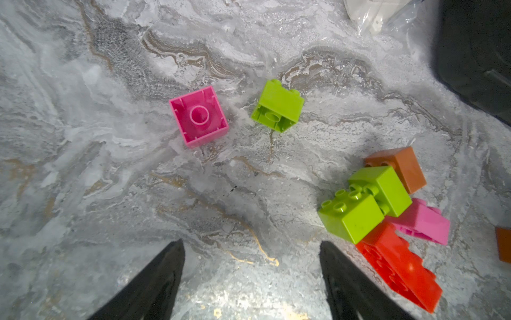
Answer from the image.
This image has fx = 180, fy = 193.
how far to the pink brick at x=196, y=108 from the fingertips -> 9.2 centimetres.
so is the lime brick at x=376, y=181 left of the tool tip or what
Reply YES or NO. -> NO.
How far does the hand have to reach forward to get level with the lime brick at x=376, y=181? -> 4.9 centimetres.
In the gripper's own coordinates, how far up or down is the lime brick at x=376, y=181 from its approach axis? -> Up: 0.8 centimetres.
